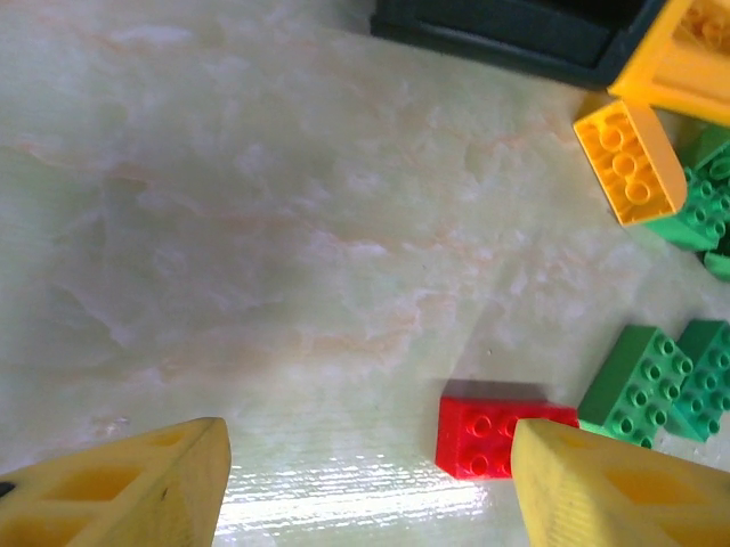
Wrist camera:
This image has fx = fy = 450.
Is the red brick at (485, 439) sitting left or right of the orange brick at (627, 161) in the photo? Left.
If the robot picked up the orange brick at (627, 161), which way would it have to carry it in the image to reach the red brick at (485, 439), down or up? Down.
